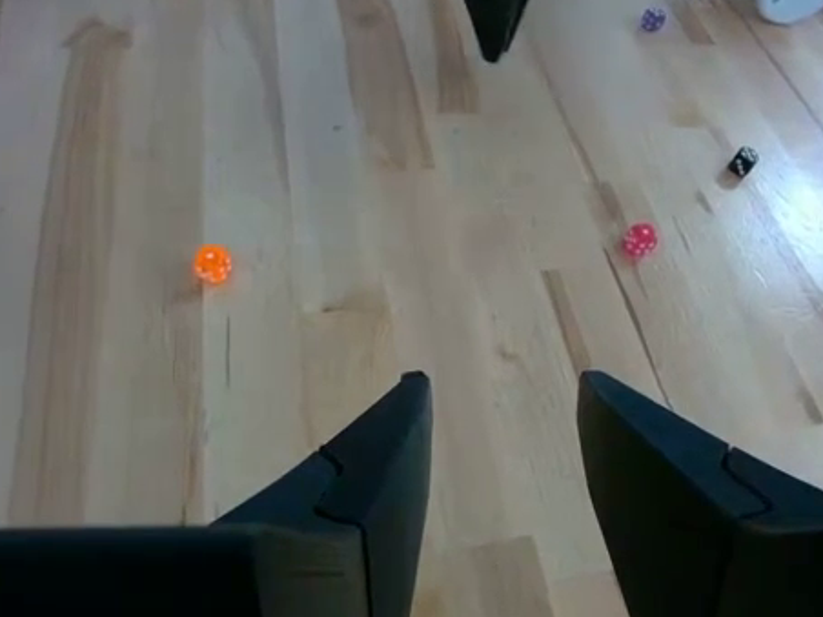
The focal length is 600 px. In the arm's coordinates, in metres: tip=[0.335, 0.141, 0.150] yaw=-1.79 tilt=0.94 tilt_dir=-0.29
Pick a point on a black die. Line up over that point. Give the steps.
Black die: at (745, 161)
Going straight down, the gripper lands at: (447, 563)
Offset right in the image ≈ 0.197 m
Offset up in the image ≈ 0.257 m
Image right, in the arm's axes = (cos(yaw), sin(yaw)) = (cos(-1.79), sin(-1.79)) = (-0.217, -0.976)
Image up, in the arm's axes = (-sin(yaw), cos(yaw)) = (0.976, -0.217)
Move = offset right * image right + offset up * image up = 0.197 * (-0.217, -0.976) + 0.257 * (0.976, -0.217) = (0.208, -0.248) m
Target = tip + move = (0.335, 0.141) + (0.208, -0.248) = (0.543, -0.107) m
Distance to move = sqrt(0.208^2 + (-0.248)^2) = 0.324 m
Lined up before moving (within 0.02 m)? 0.324 >= 0.02, so no
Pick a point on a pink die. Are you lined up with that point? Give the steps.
Pink die: at (640, 242)
Going straight down, the gripper lands at: (447, 563)
Offset right in the image ≈ 0.108 m
Offset up in the image ≈ 0.176 m
Image right, in the arm's axes = (cos(yaw), sin(yaw)) = (cos(-1.79), sin(-1.79)) = (-0.217, -0.976)
Image up, in the arm's axes = (-sin(yaw), cos(yaw)) = (0.976, -0.217)
Move = offset right * image right + offset up * image up = 0.108 * (-0.217, -0.976) + 0.176 * (0.976, -0.217) = (0.148, -0.144) m
Target = tip + move = (0.335, 0.141) + (0.148, -0.144) = (0.483, -0.003) m
Distance to move = sqrt(0.148^2 + (-0.144)^2) = 0.206 m
Lined up (within 0.02 m)? 0.206 >= 0.02, so no
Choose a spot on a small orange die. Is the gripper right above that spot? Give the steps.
Small orange die: at (212, 262)
Going straight down, the gripper lands at: (447, 563)
Offset right in the image ≈ -0.119 m
Offset up in the image ≈ 0.130 m
Image right, in the arm's axes = (cos(yaw), sin(yaw)) = (cos(-1.79), sin(-1.79)) = (-0.217, -0.976)
Image up, in the arm's axes = (-sin(yaw), cos(yaw)) = (0.976, -0.217)
Move = offset right * image right + offset up * image up = -0.119 * (-0.217, -0.976) + 0.130 * (0.976, -0.217) = (0.153, 0.088) m
Target = tip + move = (0.335, 0.141) + (0.153, 0.088) = (0.488, 0.229) m
Distance to move = sqrt(0.153^2 + 0.088^2) = 0.177 m
Lined up (within 0.02 m)? 0.177 >= 0.02, so no
